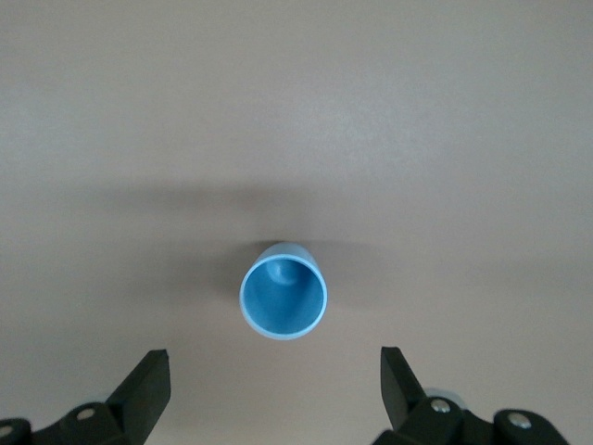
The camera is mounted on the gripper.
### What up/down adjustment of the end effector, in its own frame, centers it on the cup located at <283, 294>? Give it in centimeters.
4 down

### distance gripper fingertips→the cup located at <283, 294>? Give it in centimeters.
23

